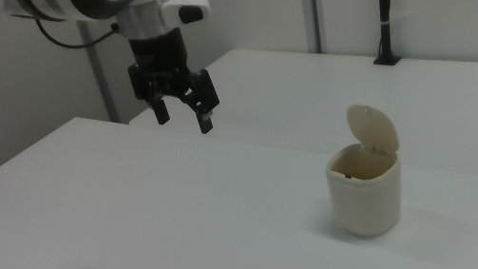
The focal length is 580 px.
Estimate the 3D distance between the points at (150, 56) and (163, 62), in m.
0.020
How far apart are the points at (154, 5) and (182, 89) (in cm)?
13.6
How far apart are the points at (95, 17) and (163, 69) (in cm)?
14.6
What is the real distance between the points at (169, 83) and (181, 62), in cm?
3.8
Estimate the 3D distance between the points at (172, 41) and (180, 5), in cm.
5.4
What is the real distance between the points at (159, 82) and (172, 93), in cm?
2.6
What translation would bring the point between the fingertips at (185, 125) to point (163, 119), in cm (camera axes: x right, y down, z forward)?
-3.9, -1.2, 1.6
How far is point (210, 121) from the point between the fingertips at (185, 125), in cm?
5.9
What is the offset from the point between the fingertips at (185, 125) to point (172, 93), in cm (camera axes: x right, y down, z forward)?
-1.0, -4.4, -5.2
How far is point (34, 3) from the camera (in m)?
0.705
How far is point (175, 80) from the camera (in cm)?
85.7
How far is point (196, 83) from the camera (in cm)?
83.6
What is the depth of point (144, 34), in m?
0.791
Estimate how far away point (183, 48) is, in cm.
84.7
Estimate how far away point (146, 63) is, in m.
0.826
